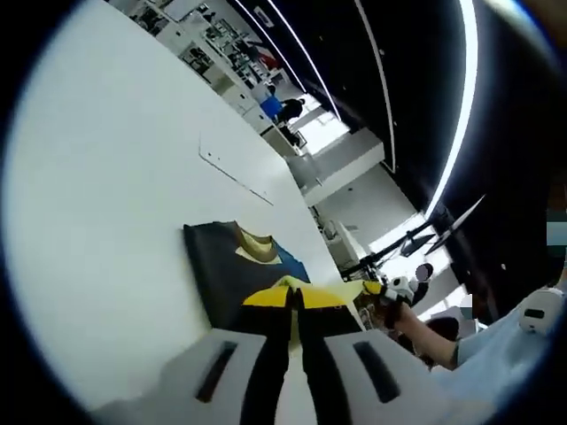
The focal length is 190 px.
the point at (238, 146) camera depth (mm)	607
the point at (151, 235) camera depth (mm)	170
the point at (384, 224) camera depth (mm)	4451
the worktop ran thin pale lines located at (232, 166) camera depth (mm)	477
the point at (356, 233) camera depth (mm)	4689
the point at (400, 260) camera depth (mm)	3884
